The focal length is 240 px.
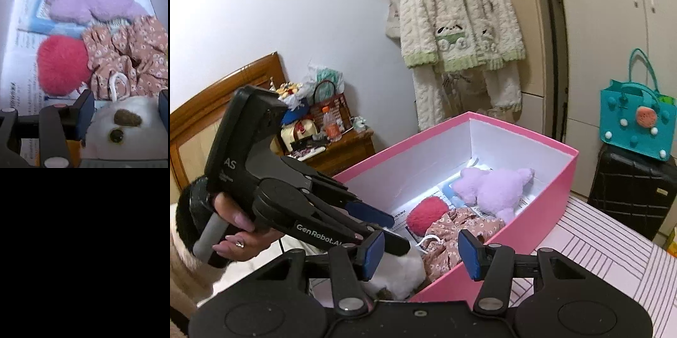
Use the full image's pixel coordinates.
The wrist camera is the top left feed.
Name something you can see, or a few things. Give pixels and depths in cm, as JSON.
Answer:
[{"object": "white plush toy", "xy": [130, 126], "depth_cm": 13.7}, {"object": "floral scrunchie", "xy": [130, 57], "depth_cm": 22.3}, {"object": "red pompom", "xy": [63, 65], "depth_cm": 22.5}]

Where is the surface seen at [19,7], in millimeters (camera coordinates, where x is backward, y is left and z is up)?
(-299, 90, 99)

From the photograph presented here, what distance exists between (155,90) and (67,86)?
0.083 metres

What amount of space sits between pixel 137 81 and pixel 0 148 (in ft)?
0.537

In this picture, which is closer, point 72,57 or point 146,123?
point 146,123

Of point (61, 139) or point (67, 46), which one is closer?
point (61, 139)

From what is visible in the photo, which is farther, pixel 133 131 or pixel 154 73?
pixel 154 73

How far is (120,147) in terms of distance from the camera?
0.437ft

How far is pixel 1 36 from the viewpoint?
0.804ft

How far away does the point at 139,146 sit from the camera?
0.431ft

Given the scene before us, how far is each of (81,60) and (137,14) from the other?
0.090 m

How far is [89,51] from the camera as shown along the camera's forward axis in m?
0.230

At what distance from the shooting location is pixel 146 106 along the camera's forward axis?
149mm

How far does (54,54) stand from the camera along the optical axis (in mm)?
227

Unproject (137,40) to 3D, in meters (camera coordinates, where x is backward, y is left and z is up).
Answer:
(-0.218, -0.051, 0.041)

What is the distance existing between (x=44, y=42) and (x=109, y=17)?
8.2cm

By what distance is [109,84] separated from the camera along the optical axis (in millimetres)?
215

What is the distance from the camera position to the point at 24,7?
29.9cm
